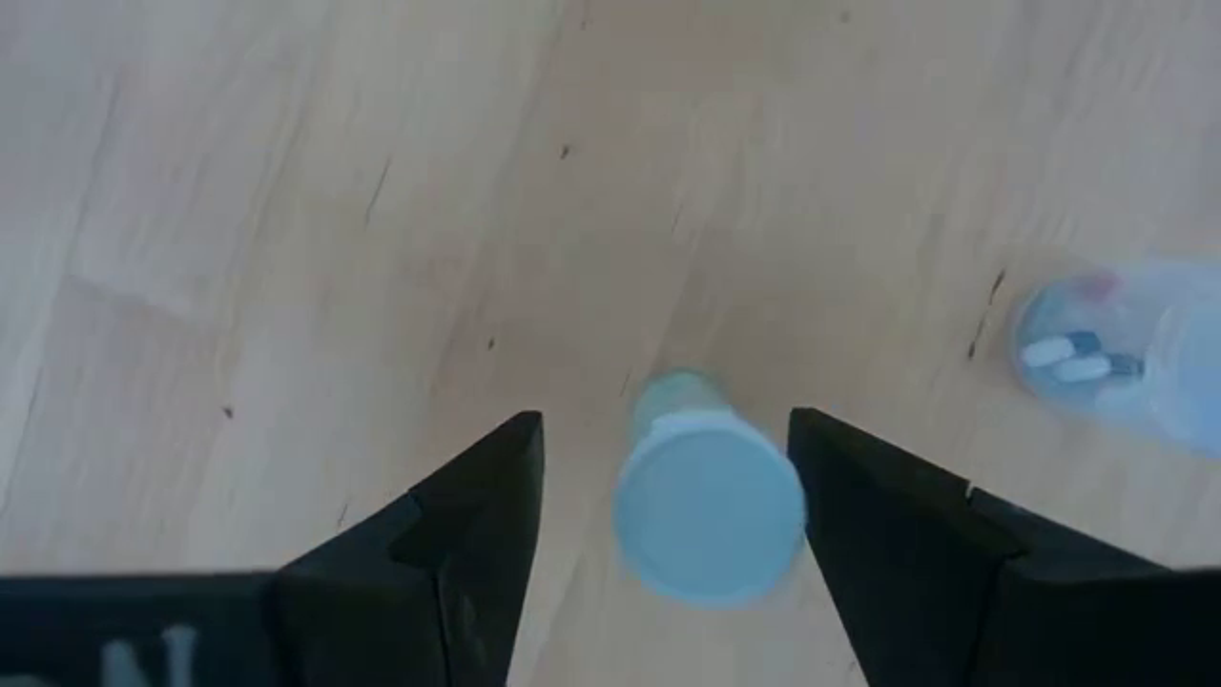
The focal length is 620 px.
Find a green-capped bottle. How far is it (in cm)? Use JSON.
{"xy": [706, 500], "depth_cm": 8.3}
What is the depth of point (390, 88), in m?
0.141
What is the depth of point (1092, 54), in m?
0.133
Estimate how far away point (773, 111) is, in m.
0.137
